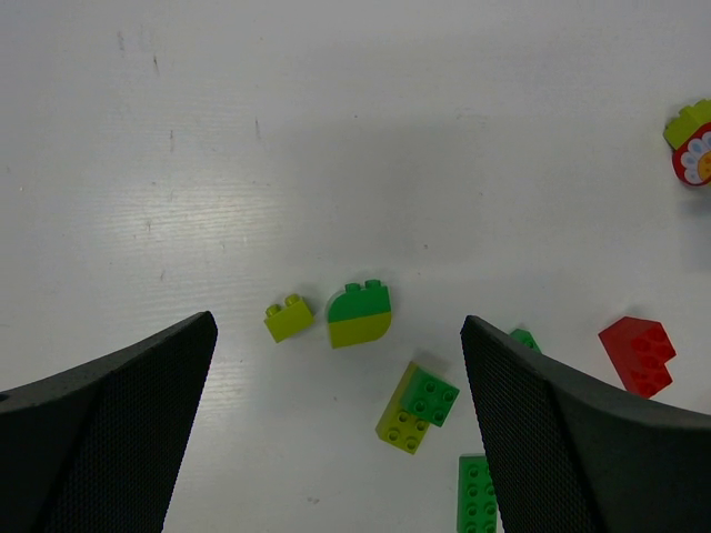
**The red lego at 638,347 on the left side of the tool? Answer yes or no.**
No.

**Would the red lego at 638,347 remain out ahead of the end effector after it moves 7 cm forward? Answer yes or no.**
Yes.

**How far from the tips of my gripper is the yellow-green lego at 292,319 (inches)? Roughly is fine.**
Looks like 7 in.

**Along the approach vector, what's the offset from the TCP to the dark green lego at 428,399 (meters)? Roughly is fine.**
Still 0.05 m.

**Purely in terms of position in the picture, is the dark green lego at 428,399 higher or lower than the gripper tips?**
The dark green lego at 428,399 is lower in the picture.

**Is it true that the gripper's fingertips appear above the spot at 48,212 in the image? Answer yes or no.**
No.

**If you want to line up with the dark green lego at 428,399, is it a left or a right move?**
The dark green lego at 428,399? right.

